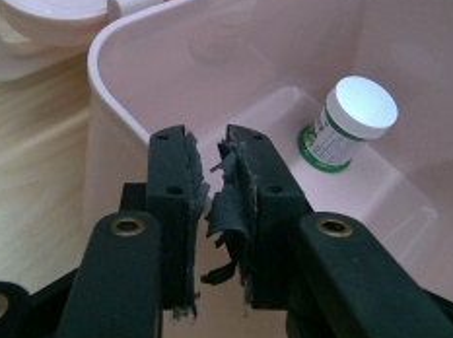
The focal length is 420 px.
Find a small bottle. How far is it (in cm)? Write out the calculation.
Pixel: (358, 115)
Edges: (308, 160), (381, 87)
Apparent size = sqrt((381 - 308)**2 + (160 - 87)**2) = 103 px
Physical size ~ 6.5 cm
Distance from the camera = focal length * physical size / apparent size = 420 * 6.5 / 103 = 26.5 cm
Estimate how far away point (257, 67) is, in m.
0.260
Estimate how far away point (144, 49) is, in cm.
16.1
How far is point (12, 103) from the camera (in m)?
0.267
